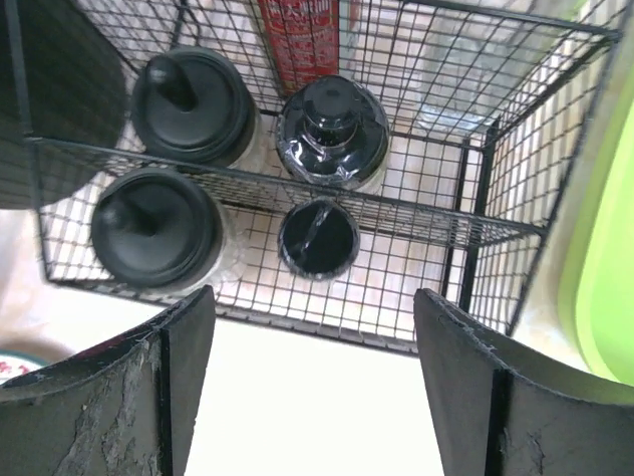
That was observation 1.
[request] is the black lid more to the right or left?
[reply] Left.
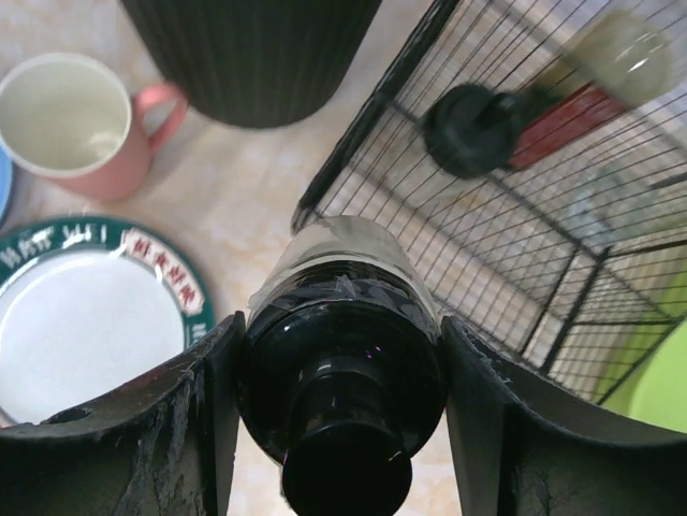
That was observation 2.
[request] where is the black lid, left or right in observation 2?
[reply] Right.
